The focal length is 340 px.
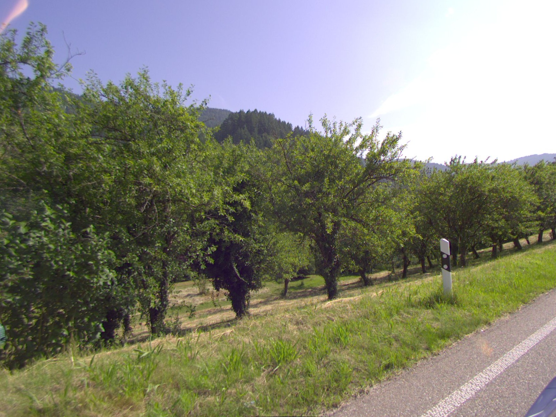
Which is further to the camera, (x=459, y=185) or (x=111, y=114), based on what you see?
(x=459, y=185)

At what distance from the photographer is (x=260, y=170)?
10557 millimetres

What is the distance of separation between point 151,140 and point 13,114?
2550 millimetres

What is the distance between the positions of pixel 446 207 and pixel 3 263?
17793 mm

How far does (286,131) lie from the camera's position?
394 inches

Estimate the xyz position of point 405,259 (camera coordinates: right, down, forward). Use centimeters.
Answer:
(1101, 421, 2944)

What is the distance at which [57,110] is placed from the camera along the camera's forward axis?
5357 mm

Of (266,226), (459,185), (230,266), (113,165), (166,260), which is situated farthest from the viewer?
(459,185)

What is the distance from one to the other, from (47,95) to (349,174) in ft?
23.9

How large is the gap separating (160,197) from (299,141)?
568 cm

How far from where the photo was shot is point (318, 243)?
10173 millimetres

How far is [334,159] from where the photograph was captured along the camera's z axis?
984cm

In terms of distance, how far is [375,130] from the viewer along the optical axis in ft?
29.5

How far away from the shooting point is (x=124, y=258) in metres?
6.63

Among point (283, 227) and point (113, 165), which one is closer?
point (113, 165)

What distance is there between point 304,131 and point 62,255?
680 centimetres

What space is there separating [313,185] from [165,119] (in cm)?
391

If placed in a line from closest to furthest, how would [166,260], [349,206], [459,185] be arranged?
[166,260] → [349,206] → [459,185]

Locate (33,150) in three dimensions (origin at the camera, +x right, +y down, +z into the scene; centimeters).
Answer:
(-423, -96, 612)

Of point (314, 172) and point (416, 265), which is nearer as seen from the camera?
point (314, 172)

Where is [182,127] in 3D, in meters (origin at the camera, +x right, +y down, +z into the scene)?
(-2.08, -1.71, 7.61)

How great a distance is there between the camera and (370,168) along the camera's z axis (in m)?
9.02

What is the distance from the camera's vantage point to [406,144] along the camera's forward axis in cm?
934
